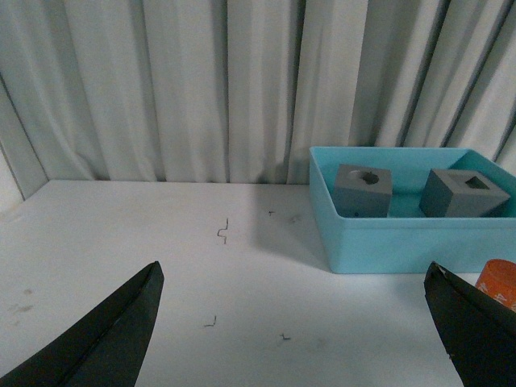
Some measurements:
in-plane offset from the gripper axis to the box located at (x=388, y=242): 16.3 centimeters right, 19.2 centimeters down.
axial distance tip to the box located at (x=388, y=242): 25.8 centimeters.
